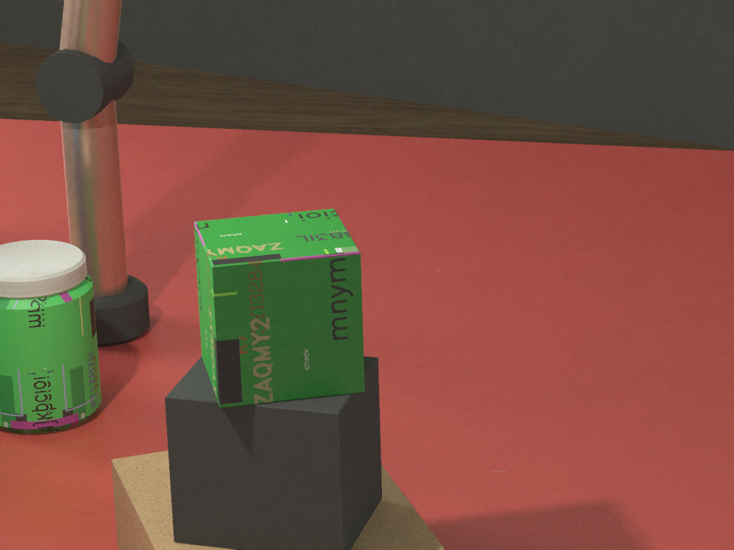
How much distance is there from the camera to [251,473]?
122.3cm

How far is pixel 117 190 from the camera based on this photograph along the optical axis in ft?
5.406

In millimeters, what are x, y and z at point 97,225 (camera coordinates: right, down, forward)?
(-194, -36, 1645)

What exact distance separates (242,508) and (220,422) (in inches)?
2.02

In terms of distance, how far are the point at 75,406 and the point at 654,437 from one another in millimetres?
384

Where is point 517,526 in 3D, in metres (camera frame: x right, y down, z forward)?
(0.091, 0.152, 1.387)

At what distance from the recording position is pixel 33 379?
4.953 ft

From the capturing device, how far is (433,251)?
183.4cm

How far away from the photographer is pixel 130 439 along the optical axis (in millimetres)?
1518

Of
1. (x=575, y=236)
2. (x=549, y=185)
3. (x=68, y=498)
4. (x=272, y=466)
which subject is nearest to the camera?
(x=272, y=466)

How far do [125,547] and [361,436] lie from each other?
0.622ft

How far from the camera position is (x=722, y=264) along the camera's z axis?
1789mm

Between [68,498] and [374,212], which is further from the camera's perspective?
[374,212]

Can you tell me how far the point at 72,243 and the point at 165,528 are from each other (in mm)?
437

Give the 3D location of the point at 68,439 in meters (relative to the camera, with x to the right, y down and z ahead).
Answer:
(-0.198, 0.109, 1.520)

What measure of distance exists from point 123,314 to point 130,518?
366 mm

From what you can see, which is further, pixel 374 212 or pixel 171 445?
pixel 374 212

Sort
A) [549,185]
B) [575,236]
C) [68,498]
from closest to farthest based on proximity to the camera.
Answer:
[68,498]
[575,236]
[549,185]

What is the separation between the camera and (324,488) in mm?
1213

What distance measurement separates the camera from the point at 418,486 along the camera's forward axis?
1.441 metres

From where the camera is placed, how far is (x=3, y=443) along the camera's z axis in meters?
1.517

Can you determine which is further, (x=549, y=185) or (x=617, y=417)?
(x=549, y=185)

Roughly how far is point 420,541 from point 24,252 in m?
0.419
